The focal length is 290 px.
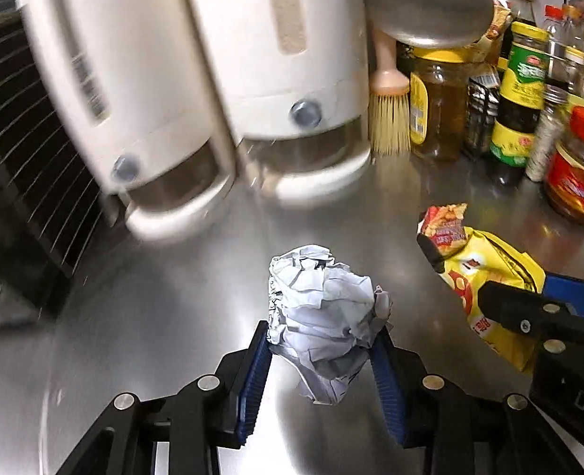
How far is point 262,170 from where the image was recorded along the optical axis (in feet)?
0.956

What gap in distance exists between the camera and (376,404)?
17.1 cm

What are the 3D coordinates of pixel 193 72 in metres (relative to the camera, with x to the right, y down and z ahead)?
(-0.092, -0.151, 0.221)

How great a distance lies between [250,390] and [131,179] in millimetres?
223

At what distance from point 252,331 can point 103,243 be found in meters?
0.292

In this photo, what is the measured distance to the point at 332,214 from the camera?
1.006 ft

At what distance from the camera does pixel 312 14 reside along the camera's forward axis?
0.159 metres

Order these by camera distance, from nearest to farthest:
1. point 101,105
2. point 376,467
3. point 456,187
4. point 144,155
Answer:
point 376,467, point 101,105, point 144,155, point 456,187

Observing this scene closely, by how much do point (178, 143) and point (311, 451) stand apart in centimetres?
26.7

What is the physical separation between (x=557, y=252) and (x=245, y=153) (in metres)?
0.344

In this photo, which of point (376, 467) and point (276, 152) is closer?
point (376, 467)

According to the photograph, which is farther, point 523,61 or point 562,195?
point 562,195

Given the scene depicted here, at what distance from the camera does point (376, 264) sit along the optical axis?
264 millimetres

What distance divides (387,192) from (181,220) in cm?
23.1

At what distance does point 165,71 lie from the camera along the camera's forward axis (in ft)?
0.640

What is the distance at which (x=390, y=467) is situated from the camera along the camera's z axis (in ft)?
0.445

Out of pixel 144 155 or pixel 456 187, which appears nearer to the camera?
pixel 144 155

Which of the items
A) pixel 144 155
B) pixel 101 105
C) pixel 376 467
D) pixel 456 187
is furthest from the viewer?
pixel 456 187

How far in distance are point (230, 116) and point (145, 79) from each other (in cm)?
9.1

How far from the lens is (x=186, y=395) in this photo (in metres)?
0.071

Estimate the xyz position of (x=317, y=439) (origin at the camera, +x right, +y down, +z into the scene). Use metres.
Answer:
(0.015, 0.137, 0.161)

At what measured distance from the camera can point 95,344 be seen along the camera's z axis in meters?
0.251

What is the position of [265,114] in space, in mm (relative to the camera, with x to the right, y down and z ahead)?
(-23, -101, 222)
